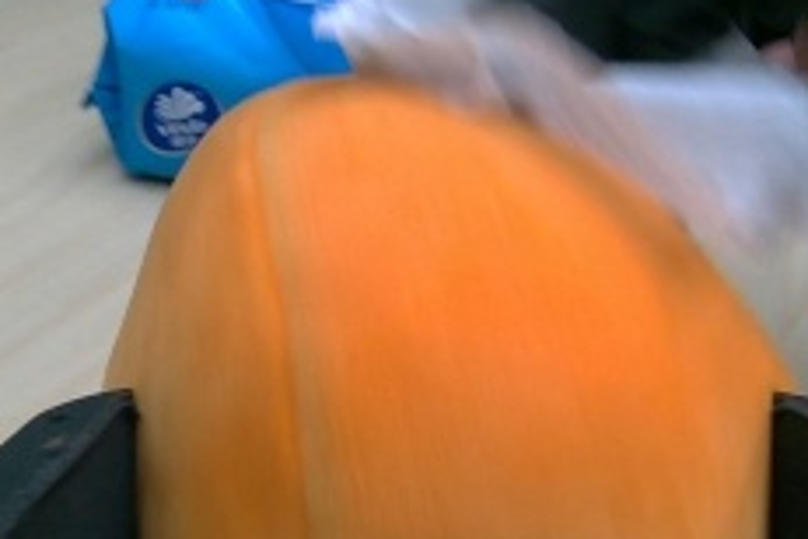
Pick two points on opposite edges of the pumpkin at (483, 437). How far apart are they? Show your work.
Real span ≈ 7.4 cm
Endpoints: (141, 437), (767, 437)
Span in pixels = 767 − 141 = 626 px
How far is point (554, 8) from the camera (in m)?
0.102
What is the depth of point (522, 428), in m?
0.078
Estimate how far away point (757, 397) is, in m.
0.092
